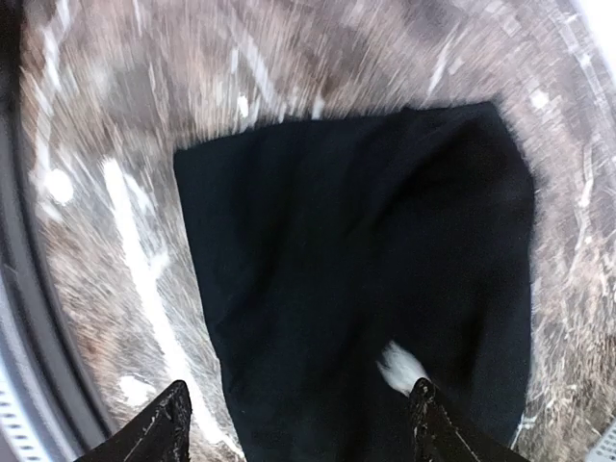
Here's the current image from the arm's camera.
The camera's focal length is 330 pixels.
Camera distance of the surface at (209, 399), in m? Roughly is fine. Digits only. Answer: 0.20
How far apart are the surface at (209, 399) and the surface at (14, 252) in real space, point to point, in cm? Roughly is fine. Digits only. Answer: 18
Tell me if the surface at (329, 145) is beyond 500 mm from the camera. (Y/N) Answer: N
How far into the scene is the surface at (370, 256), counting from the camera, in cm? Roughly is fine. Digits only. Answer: 22
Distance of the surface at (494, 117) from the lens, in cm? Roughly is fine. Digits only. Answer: 24
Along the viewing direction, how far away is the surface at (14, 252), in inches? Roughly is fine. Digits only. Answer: 7
